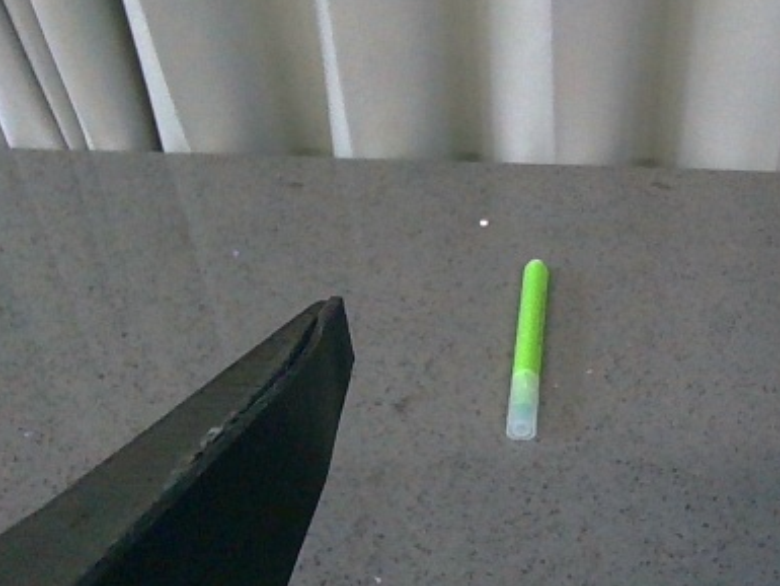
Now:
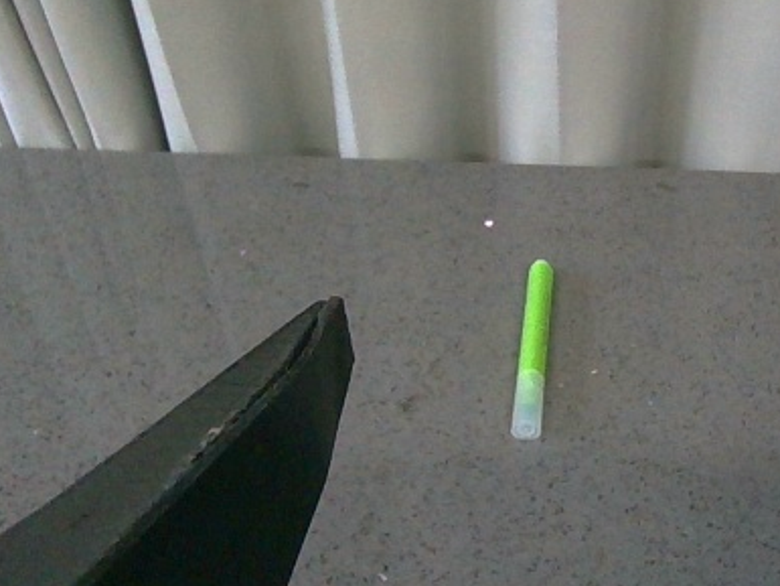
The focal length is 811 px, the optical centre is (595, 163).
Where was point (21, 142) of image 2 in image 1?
[12, 143]
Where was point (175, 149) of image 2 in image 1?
[168, 149]
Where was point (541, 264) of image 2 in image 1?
[536, 264]
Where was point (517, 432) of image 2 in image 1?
[512, 433]
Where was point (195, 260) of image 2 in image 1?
[188, 261]
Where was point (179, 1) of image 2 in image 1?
[171, 0]
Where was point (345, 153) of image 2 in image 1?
[338, 152]
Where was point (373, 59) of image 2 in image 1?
[367, 59]
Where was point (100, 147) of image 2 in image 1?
[92, 147]
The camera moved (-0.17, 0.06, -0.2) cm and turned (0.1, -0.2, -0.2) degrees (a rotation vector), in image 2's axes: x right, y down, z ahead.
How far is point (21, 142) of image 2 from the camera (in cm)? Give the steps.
Same point in image 1: (12, 143)
Lens distortion: too large to triangulate
Estimated depth ≈ 65.3 cm
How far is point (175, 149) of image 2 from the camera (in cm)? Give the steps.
Same point in image 1: (168, 149)
Lens distortion: small
With the camera's turn undone = (168, 149) rotated by (-0.1, 0.2, 0.2) degrees = (172, 149)
Shift in x = 172 - 175 = -3 px, too small to triangulate
Estimated depth ≈ 65.9 cm
